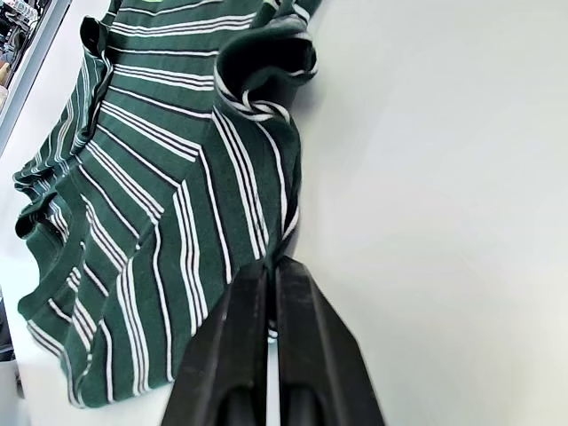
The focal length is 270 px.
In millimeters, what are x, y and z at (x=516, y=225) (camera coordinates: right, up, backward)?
(67, 1, -77)

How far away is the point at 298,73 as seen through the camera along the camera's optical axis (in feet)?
0.363

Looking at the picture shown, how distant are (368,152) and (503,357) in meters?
0.076

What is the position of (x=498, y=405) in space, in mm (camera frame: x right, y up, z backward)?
(58, -47, -72)

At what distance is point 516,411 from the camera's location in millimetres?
69

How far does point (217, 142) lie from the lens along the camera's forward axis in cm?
13.4

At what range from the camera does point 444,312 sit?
0.267 feet

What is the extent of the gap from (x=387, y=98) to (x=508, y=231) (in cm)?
6.3

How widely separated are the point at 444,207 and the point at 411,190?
0.012 meters

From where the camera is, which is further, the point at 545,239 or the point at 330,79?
the point at 330,79

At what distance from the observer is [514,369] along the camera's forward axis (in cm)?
7.1

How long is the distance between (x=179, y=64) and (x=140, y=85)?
0.187ft

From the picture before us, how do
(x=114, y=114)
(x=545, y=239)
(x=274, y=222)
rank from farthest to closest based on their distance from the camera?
1. (x=114, y=114)
2. (x=274, y=222)
3. (x=545, y=239)

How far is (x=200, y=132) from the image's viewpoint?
0.162m

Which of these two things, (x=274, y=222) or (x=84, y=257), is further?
(x=84, y=257)

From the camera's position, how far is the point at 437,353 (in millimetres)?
80

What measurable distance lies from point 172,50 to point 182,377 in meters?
0.236

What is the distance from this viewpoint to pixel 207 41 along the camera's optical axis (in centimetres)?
17.9

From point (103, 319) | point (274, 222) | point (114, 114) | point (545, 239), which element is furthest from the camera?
point (114, 114)

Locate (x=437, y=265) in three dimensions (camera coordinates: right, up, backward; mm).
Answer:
(49, -11, -85)

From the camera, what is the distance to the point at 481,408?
0.240 feet

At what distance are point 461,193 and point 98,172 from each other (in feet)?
0.869

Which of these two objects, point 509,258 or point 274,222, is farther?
point 274,222
